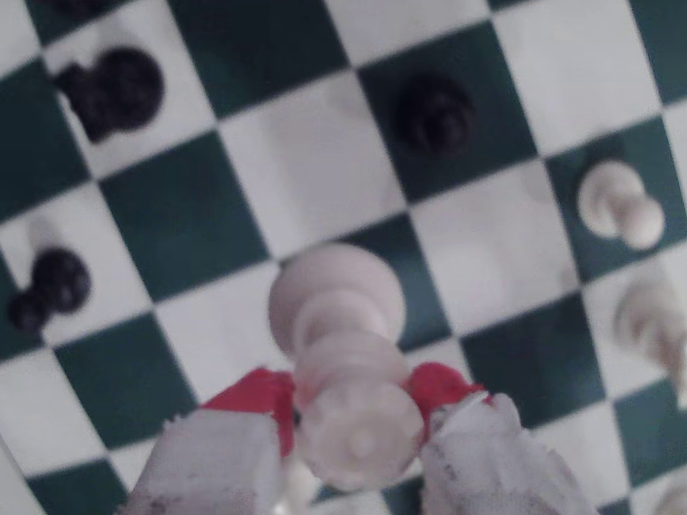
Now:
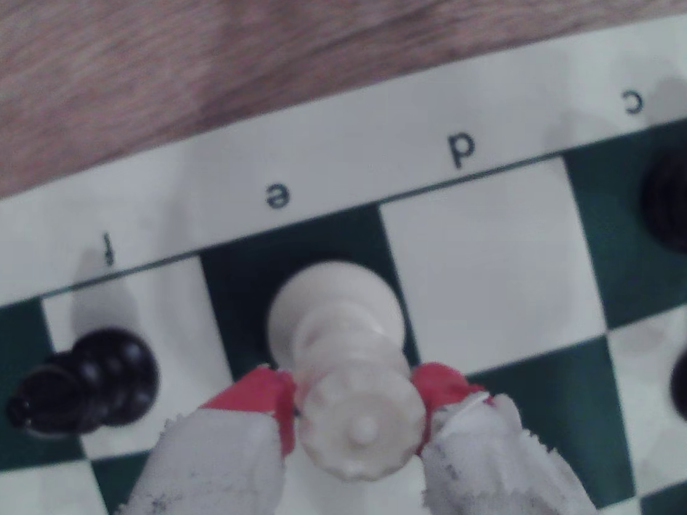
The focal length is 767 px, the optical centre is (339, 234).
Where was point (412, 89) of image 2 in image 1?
out of view
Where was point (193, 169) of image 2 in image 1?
out of view
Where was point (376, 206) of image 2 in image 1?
out of view
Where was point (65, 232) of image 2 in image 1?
out of view
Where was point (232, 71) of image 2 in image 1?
out of view
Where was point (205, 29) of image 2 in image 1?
out of view
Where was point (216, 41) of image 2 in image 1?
out of view
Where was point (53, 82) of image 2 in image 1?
out of view
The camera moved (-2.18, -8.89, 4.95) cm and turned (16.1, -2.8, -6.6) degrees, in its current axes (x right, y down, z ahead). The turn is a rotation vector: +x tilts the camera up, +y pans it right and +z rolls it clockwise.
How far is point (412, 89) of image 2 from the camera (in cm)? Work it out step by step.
Match in image 1: out of view, so can't triangulate
Depth by eye: about 15.1 cm
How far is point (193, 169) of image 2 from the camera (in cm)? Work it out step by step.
Match in image 1: out of view, so can't triangulate
Depth by eye: about 15.4 cm
